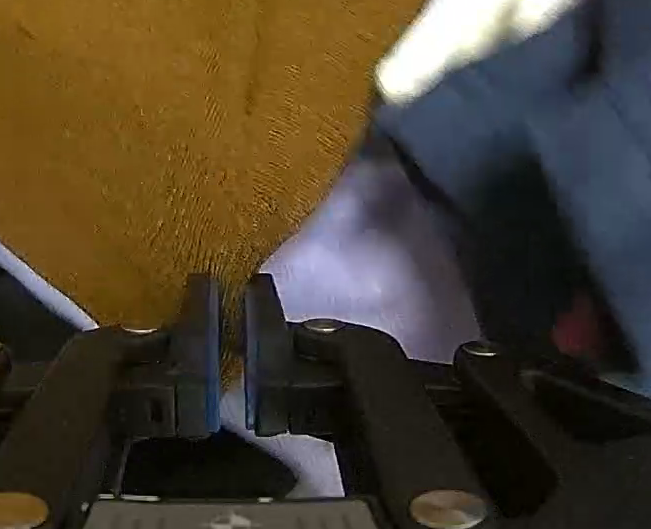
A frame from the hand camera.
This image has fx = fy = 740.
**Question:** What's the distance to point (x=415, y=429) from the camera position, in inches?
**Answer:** 3.1 inches

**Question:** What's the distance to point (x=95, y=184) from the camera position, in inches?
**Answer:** 8.6 inches

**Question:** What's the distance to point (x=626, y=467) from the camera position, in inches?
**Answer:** 2.7 inches

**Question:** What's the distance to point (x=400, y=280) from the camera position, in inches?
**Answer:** 9.3 inches

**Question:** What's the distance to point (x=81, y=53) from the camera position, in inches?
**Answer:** 8.3 inches

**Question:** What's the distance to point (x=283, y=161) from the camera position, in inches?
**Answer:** 8.8 inches

